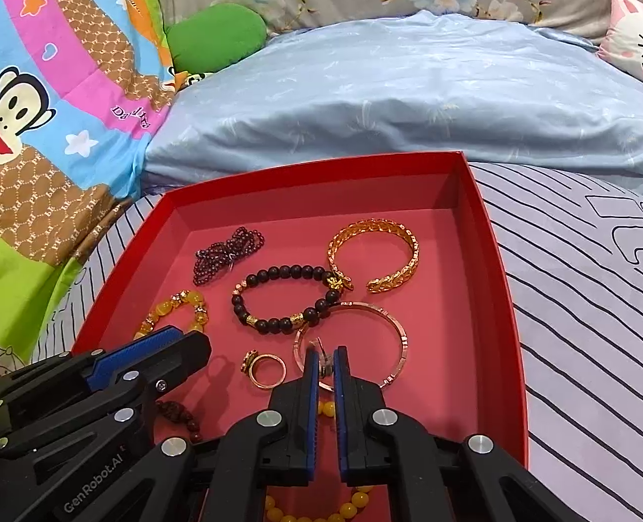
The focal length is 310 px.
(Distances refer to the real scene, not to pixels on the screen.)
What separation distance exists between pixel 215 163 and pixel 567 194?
410 mm

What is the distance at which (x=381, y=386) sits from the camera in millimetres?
135

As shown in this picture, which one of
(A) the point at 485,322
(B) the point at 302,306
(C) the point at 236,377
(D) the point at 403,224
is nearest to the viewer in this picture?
(A) the point at 485,322

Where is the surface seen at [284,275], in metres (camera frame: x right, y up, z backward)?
(-0.024, -0.009, -0.199)

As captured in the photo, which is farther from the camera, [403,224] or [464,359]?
[403,224]

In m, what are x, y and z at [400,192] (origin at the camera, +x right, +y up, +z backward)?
(0.054, 0.048, -0.203)

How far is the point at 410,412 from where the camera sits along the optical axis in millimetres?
124

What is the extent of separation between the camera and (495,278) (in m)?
0.115

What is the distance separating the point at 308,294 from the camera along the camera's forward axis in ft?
0.613

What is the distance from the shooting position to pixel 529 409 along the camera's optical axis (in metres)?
0.107

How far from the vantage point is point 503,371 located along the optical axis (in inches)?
3.74

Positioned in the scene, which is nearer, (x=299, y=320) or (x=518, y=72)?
(x=299, y=320)

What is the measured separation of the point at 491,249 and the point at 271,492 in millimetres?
149

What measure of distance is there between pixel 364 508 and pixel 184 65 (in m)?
1.030

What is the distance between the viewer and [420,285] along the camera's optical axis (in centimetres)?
17.0

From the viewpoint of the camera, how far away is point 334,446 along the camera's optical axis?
122 millimetres

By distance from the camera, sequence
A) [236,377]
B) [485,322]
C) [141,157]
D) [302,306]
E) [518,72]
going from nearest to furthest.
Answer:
1. [485,322]
2. [236,377]
3. [302,306]
4. [518,72]
5. [141,157]

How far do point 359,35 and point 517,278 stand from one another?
78.7 cm

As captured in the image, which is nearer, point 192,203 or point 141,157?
point 192,203

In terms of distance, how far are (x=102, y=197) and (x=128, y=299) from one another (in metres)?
0.263

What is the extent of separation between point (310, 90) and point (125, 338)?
358 millimetres

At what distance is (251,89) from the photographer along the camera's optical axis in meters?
0.448

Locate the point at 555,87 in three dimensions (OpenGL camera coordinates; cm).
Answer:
(31.8, 24.8, -27.9)
